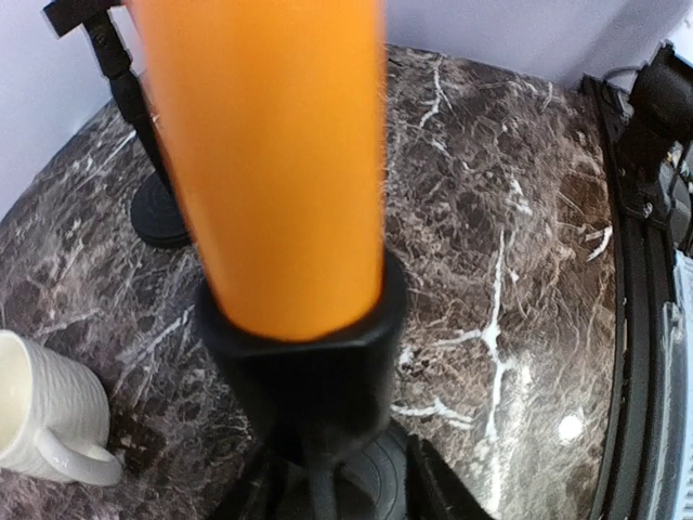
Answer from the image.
(1) If the image gets a direction arrow showing which way the mug must move to reach the gripper, does it point left or right?
Solution: Right.
(2) Would at least one of these be false in the camera view: 'the mug is left of the gripper', 'the gripper is right of the mug'?
Solution: No.
